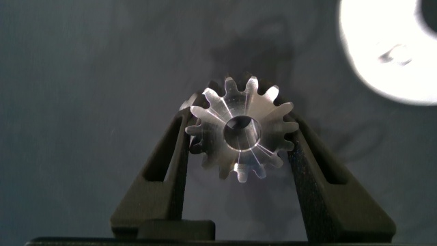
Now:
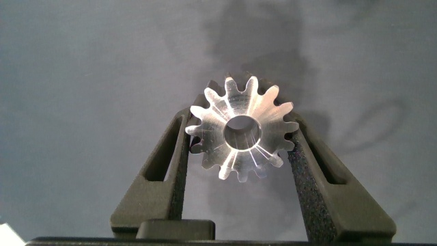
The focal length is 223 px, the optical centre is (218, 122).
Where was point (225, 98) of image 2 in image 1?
moved
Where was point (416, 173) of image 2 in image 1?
hidden
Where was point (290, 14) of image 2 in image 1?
hidden
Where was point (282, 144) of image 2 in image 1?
on the gripper
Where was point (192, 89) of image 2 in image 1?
hidden
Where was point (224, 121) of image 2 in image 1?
moved
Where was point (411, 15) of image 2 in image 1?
hidden
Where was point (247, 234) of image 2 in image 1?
out of view
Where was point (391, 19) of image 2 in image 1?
hidden
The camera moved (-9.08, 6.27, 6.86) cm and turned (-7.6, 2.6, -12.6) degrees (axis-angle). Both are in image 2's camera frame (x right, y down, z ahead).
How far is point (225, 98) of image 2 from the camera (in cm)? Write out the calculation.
In image 1: it moved, so can't triangulate
Estimated depth: about 9.4 cm
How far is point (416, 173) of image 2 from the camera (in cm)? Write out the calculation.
In image 1: hidden, so can't triangulate
Estimated depth: about 17.0 cm
